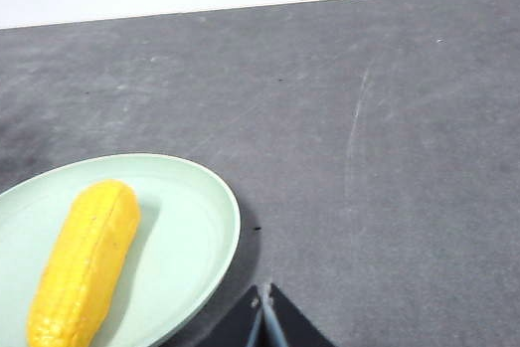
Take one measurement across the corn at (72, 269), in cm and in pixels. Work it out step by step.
Real span ≈ 3.8 cm
Opposite edges: (49, 261), (114, 285)
Span in pixels = √((114 − 49)² + (285 − 261)²) = 69 px
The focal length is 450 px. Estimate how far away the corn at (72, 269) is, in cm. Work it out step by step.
Depth = focal length × real span / span in pixels = 450 × 3.8 / 69 = 24.8 cm
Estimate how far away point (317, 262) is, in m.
0.28
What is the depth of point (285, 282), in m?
0.28
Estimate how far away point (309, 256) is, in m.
0.29
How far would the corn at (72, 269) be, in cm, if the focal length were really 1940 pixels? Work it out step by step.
Depth = focal length × real span / span in pixels = 1940 × 3.8 / 69 = 106.8 cm
